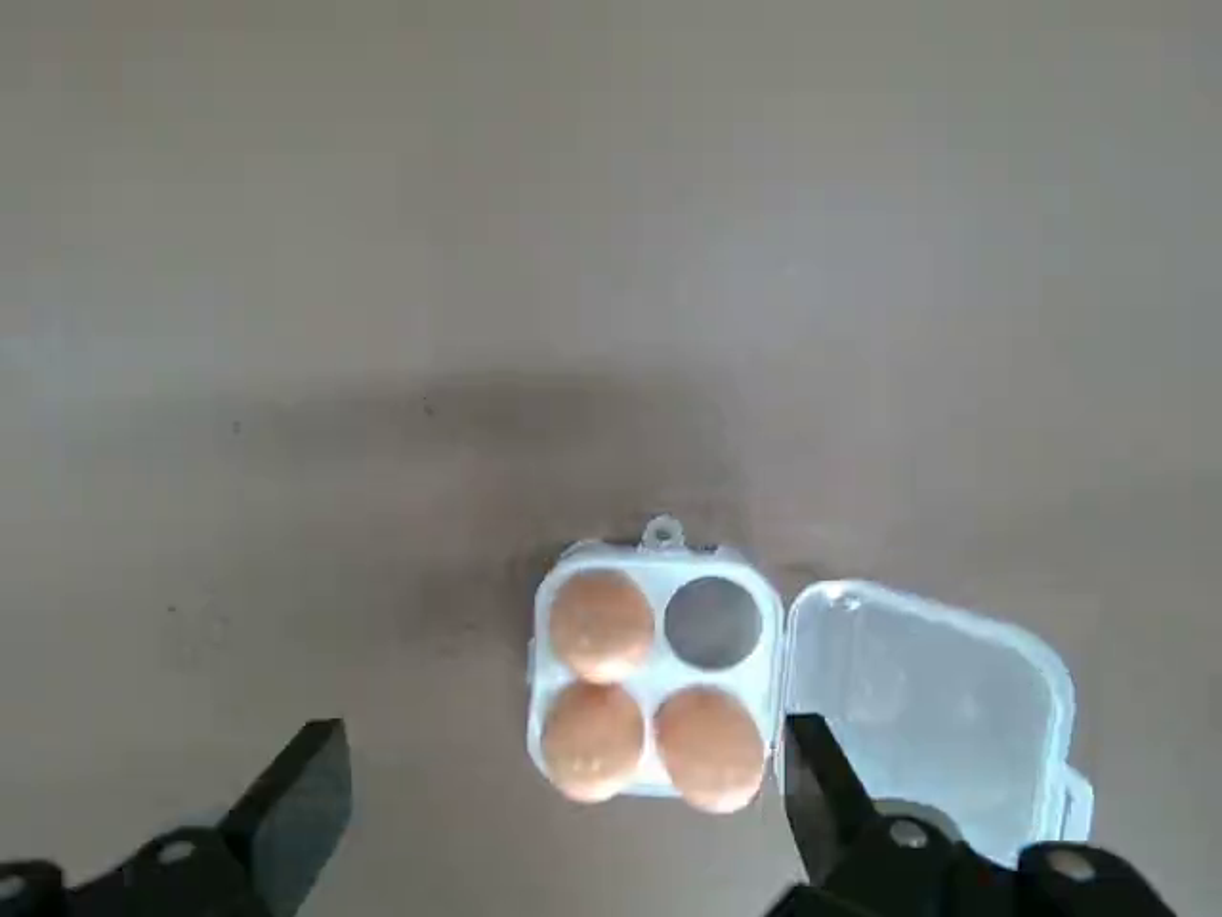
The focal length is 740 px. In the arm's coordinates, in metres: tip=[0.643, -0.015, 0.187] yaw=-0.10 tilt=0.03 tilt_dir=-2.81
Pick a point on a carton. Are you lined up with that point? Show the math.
Carton: pixel (653, 669)
Going straight down, the gripper lands at: (605, 544)
Offset right in the picture ≈ 0.020 m
Offset up in the picture ≈ -0.052 m
Picture right, in the arm's axes = (cos(yaw), sin(yaw)) = (cos(-0.10), sin(-0.10)) = (0.995, -0.100)
Picture up, in the arm's axes = (-sin(yaw), cos(yaw)) = (0.100, 0.995)
Move = offset right × picture right + offset up × picture up = 0.020 × (0.995, -0.100) + (-0.052) × (0.100, 0.995) = (0.015, -0.054) m
Target = tip + move = (0.643, -0.015) + (0.015, -0.054) = (0.658, -0.069) m
Distance to move = √(0.015² + (-0.054)²) = 0.056 m
Lined up (within 0.02 m)? 0.056 ≥ 0.02, so no
